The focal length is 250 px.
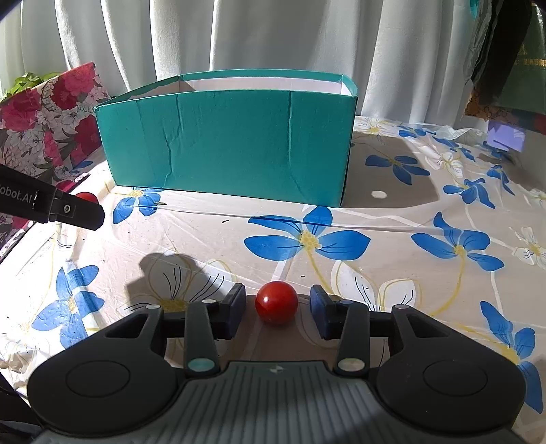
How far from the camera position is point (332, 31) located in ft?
1.30

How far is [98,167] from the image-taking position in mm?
335

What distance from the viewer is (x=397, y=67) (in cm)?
41.4

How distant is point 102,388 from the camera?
3.9cm

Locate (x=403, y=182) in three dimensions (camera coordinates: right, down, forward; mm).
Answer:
(162, -60, 292)

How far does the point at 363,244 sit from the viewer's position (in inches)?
8.21

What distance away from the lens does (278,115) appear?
0.20m

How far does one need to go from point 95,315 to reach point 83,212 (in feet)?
0.26

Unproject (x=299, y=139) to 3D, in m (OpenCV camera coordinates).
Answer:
(0.020, -0.077, 0.208)

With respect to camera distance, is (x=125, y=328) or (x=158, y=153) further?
(x=158, y=153)

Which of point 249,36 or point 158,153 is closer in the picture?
point 158,153

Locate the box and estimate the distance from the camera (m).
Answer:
(232, 143), 0.220 m

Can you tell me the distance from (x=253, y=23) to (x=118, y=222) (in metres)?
0.45

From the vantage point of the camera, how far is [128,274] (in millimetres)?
180

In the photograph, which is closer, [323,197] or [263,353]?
[263,353]

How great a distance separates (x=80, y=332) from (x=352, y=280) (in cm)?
20.8

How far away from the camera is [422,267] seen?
187mm

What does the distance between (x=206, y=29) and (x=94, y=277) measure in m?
0.51
